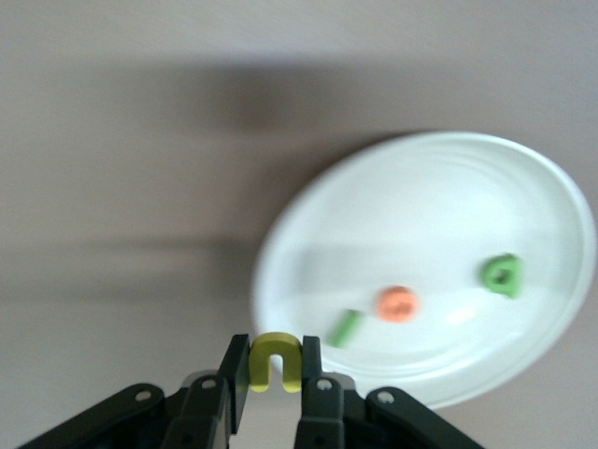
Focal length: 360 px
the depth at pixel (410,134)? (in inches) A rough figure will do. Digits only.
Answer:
8
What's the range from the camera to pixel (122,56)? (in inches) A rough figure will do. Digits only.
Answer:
7
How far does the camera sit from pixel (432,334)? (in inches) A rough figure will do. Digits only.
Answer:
10
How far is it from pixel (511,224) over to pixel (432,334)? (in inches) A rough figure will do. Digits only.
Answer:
4
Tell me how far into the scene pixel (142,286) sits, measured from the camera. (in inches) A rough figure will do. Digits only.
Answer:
9
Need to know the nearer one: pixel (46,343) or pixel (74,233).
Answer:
pixel (74,233)
